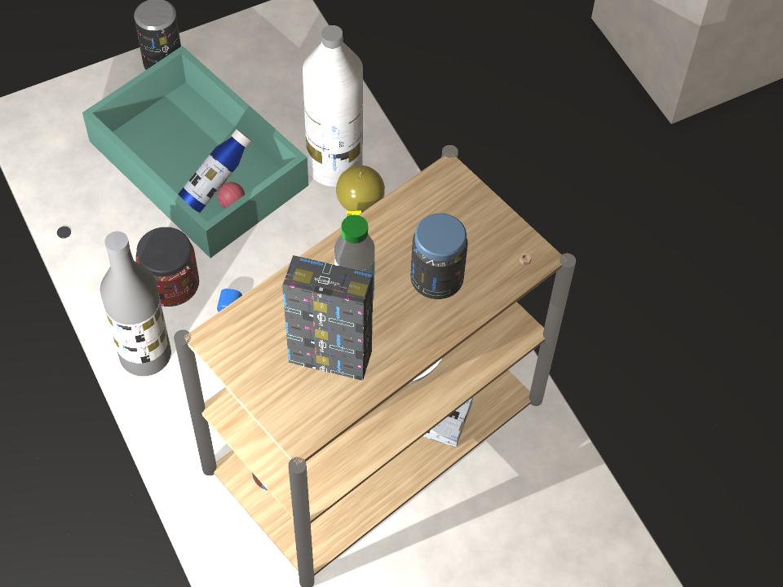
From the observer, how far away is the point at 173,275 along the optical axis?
6.971 feet

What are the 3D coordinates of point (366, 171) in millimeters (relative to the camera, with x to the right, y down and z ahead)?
(-38, -186, 2245)

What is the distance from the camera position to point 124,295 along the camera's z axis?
6.422 feet

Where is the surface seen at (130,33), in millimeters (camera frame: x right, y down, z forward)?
(-579, -575, 3258)

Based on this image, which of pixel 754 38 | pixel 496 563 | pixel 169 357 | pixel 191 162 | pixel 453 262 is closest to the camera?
pixel 453 262

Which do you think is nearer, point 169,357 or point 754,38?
point 169,357

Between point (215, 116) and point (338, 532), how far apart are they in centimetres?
74.5

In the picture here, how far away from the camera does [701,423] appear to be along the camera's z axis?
279.0cm

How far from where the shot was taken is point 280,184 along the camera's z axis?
2244 millimetres

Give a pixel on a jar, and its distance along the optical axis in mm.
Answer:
(439, 256), 1686 mm

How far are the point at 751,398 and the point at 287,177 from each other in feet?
3.585

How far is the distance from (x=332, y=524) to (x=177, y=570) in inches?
27.54

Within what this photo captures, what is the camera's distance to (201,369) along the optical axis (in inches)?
84.24

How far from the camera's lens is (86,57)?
322.0 cm

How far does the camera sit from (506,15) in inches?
130.25

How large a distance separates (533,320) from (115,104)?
0.785m

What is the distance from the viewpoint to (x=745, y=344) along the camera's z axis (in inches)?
113.42

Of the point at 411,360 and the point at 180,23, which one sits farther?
the point at 180,23
